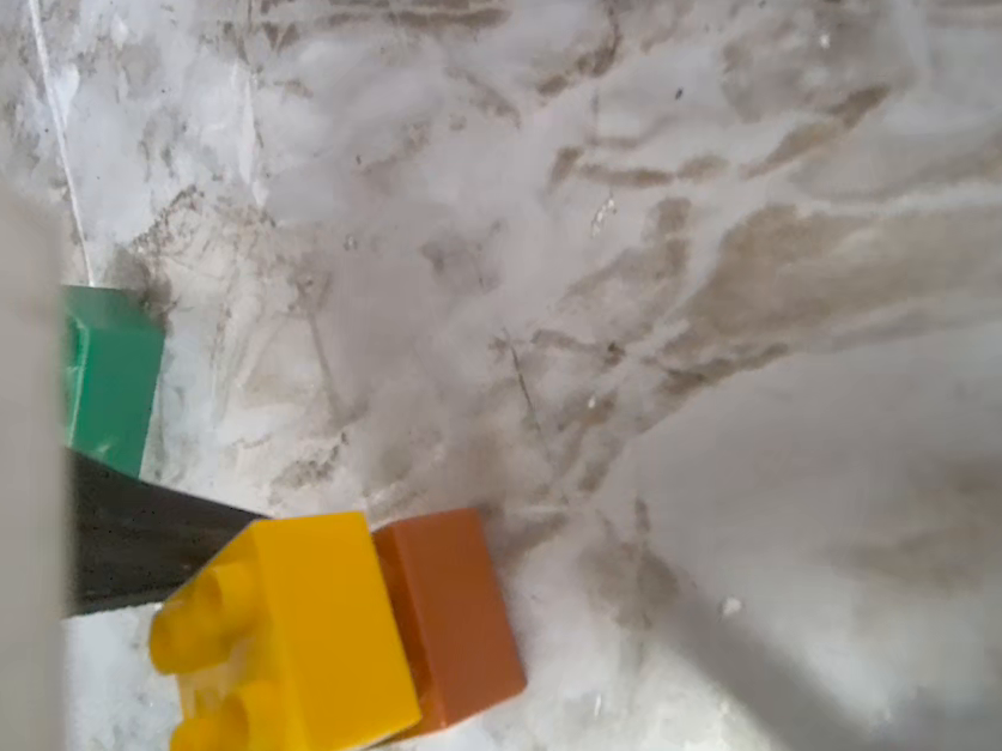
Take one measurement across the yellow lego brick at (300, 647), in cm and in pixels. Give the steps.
Actual size ≈ 3.4 cm
Opposite edges: (178, 683), (394, 621)
Size in the image = sqrt((394 - 178)^2 + (683 - 621)^2) = 225 px
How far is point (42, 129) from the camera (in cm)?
26.4
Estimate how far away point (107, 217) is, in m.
0.236
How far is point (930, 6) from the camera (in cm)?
9.7
